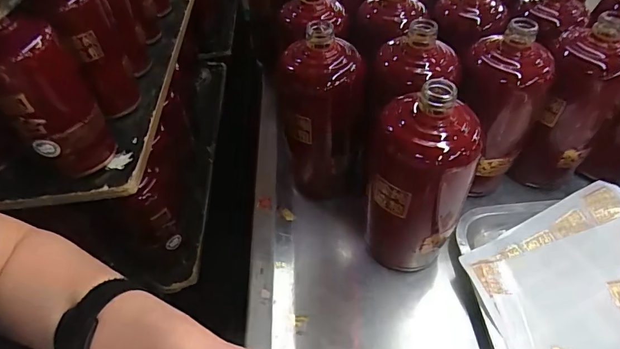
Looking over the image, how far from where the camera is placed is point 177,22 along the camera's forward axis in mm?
729

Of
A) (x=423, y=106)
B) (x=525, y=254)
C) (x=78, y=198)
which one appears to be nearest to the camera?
(x=423, y=106)

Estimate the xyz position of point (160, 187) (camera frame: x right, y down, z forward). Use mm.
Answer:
(-194, 17, 528)

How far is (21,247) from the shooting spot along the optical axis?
301 millimetres

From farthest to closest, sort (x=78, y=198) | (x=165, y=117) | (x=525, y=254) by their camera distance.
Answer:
(x=165, y=117) > (x=78, y=198) > (x=525, y=254)

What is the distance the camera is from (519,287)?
0.375 m

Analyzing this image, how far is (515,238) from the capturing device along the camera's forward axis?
0.411 meters

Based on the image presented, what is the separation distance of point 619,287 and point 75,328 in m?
0.453

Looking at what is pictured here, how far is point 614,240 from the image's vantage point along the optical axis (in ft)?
1.308

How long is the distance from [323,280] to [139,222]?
0.882 ft

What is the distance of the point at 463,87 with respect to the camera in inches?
14.70

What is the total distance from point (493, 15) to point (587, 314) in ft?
1.002

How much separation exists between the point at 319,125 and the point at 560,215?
264 millimetres

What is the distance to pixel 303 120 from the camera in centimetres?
37.1

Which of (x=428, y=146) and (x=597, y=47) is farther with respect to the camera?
(x=597, y=47)

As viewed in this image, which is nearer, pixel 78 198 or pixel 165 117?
pixel 78 198

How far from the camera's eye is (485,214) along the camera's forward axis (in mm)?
418

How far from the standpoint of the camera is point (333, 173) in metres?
0.441

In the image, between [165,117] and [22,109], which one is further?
[165,117]

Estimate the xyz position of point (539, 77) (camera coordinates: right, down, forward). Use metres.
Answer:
(0.206, -0.087, 0.355)

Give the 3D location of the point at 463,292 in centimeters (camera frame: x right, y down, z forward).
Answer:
(14.3, 10.9, 37.7)

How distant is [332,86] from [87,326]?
0.844 ft

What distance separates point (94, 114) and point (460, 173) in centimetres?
38.2
